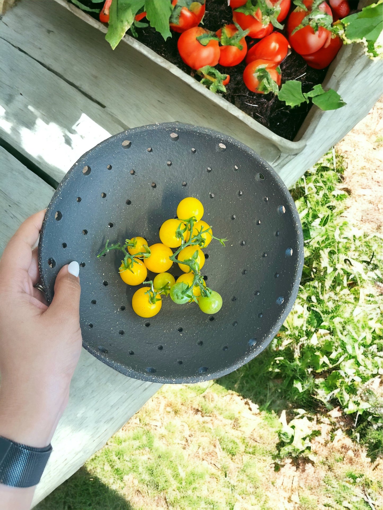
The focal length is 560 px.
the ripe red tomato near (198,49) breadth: 5.3 centimeters
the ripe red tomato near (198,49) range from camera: 63.8 centimeters
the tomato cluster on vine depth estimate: 59.3 centimeters
